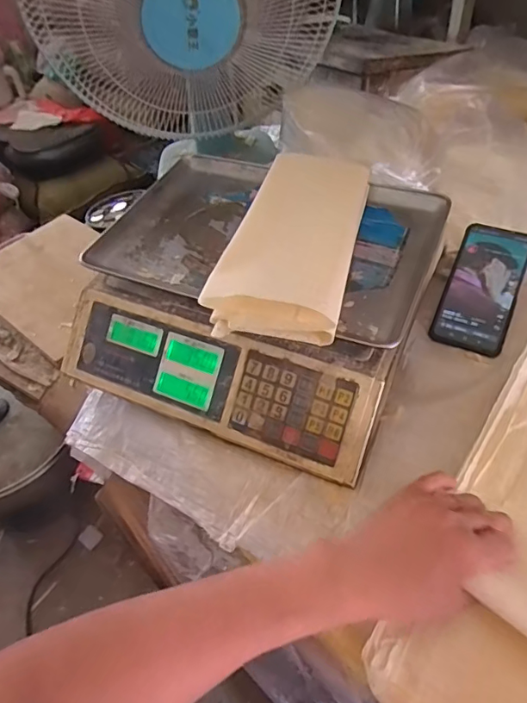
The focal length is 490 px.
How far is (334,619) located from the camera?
0.969ft

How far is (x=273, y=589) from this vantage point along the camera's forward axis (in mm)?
298

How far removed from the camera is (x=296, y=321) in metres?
0.396

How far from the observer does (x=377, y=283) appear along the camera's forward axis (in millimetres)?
469

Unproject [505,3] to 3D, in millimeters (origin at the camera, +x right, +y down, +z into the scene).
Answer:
(542, -777, 1105)

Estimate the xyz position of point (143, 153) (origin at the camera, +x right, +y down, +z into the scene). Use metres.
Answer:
(-0.329, -0.541, 1.353)

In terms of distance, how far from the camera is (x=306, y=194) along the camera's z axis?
0.487 meters

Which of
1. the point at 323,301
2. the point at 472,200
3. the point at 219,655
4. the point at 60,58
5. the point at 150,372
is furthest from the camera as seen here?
the point at 60,58

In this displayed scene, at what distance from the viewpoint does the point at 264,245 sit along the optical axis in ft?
1.447

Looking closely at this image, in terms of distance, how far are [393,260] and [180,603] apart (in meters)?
0.355

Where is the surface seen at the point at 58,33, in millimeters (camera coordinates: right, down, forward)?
(-278, -433, 673)

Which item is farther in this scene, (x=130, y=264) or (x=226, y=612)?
(x=130, y=264)

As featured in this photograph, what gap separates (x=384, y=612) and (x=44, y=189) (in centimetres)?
169.1

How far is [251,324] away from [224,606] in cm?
20.7

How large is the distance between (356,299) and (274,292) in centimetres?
9.9

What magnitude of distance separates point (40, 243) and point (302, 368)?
60.7 cm

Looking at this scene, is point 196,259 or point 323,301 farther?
point 196,259

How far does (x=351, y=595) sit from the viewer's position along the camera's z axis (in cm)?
30.0

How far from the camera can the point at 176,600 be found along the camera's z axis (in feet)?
0.972

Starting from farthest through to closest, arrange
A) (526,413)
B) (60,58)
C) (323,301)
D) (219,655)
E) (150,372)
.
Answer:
(60,58) > (150,372) > (526,413) > (323,301) > (219,655)

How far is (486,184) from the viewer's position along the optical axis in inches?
23.91

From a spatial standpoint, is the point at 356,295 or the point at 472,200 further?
the point at 472,200

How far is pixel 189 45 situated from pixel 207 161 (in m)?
0.172
